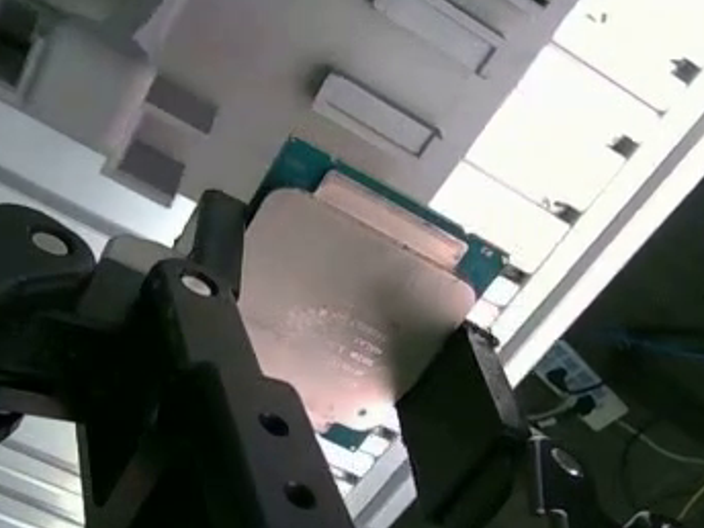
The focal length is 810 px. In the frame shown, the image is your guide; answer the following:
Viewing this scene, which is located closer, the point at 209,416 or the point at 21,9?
the point at 209,416

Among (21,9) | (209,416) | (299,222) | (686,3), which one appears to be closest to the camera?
(209,416)

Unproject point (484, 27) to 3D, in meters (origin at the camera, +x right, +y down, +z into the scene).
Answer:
(0.053, -0.096, 0.345)

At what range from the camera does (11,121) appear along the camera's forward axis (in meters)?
0.368

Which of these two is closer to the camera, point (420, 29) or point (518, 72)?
point (420, 29)

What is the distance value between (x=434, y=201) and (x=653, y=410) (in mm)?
1230

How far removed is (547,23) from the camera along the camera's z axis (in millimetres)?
356

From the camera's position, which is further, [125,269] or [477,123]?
[477,123]

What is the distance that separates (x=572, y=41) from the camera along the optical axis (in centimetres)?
36.7

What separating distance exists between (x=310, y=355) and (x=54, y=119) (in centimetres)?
11.8

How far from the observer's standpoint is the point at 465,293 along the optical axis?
144 millimetres

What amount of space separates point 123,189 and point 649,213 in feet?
0.831

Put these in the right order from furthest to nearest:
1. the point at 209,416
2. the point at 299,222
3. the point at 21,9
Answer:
the point at 21,9
the point at 299,222
the point at 209,416

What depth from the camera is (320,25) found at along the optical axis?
35.1 centimetres

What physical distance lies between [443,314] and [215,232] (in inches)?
1.72

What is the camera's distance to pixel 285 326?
0.474 ft

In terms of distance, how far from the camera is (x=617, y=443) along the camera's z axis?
152.8cm

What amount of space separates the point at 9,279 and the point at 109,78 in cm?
14.0

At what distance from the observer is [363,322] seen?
0.146 metres

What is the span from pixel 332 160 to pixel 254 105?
0.237 metres

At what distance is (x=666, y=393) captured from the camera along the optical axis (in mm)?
1463

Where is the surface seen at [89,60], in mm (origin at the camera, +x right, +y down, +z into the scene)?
(-70, -54, 215)

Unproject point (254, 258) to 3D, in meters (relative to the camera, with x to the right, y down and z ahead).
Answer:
(-0.017, -0.001, 0.138)
